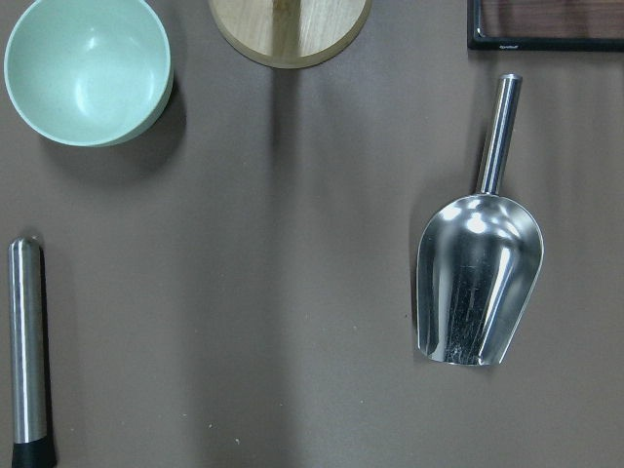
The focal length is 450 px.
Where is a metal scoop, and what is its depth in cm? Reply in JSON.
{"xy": [482, 244], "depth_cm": 36.1}
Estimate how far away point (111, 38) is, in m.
0.399
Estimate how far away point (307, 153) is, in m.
0.402
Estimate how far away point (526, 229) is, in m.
0.348
